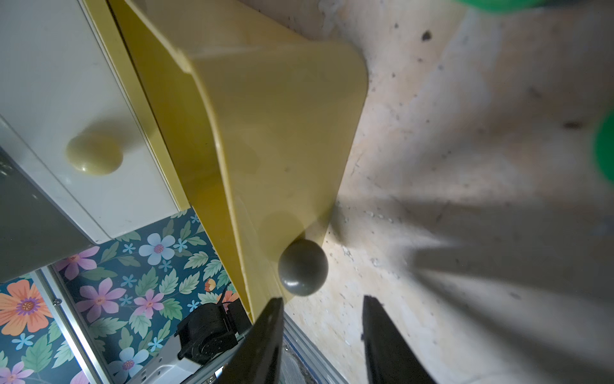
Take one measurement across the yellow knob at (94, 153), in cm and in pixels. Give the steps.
Real span ≈ 2.7 cm
Opposite edges: (88, 173), (100, 134)
Apparent span = √((100 - 88)² + (173 - 134)²) = 41 px
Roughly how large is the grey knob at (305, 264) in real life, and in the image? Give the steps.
Real span ≈ 2.7 cm
Opposite edges: (283, 285), (322, 250)
Apparent span = √((322 - 283)² + (285 - 250)²) = 52 px
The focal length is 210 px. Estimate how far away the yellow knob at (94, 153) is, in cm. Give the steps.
Depth = focal length × real span / apparent span = 210 × 2.7 / 41 = 13.8 cm
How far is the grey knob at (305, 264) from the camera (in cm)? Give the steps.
Depth = focal length × real span / apparent span = 210 × 2.7 / 52 = 10.9 cm
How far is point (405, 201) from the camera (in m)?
0.09
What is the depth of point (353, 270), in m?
0.14
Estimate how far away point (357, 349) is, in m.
0.17
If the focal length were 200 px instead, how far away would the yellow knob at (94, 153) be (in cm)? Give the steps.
Depth = focal length × real span / apparent span = 200 × 2.7 / 41 = 13.2 cm
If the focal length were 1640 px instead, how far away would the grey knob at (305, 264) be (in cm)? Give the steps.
Depth = focal length × real span / apparent span = 1640 × 2.7 / 52 = 85.2 cm
